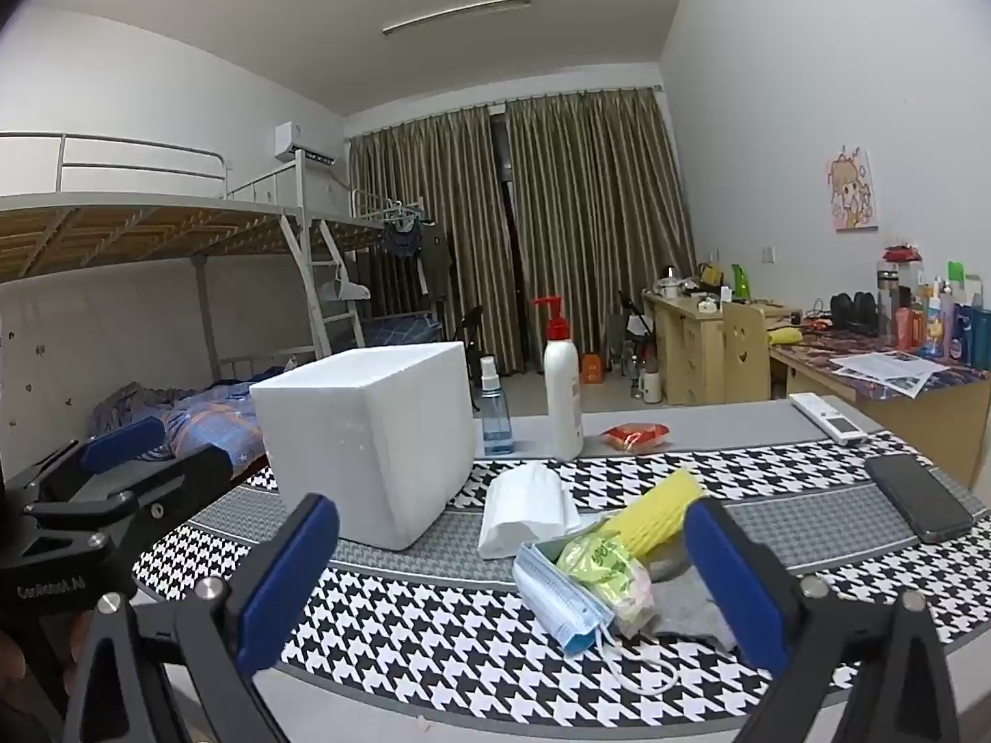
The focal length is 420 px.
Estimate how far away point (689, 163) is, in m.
3.091
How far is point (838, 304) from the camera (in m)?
1.051
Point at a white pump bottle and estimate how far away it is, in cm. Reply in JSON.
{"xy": [562, 385], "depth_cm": 48.6}
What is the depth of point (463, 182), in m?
3.777
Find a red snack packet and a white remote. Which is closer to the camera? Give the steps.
Red snack packet: pixel (635, 436), depth ≈ 50.5 cm
White remote: pixel (827, 419), depth ≈ 45.2 cm
Comparison: 45.2 < 50.5
Closer: white remote
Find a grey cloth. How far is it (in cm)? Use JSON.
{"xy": [690, 603], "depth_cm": 24.0}
